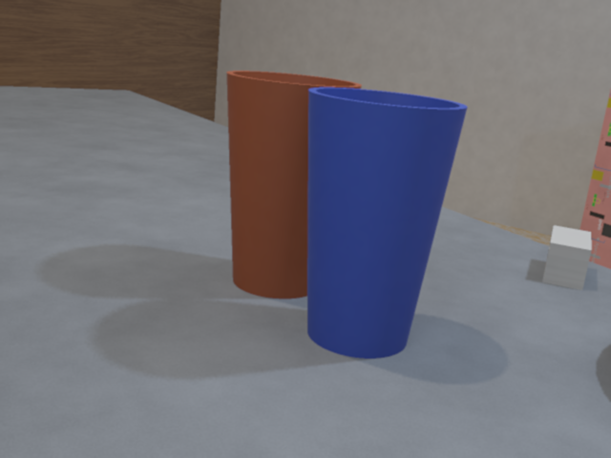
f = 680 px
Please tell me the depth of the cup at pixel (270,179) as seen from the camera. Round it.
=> Roughly 13 inches
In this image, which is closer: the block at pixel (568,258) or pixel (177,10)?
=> The block at pixel (568,258)
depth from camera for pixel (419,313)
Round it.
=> Roughly 14 inches
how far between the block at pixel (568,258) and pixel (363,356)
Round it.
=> Roughly 7 inches
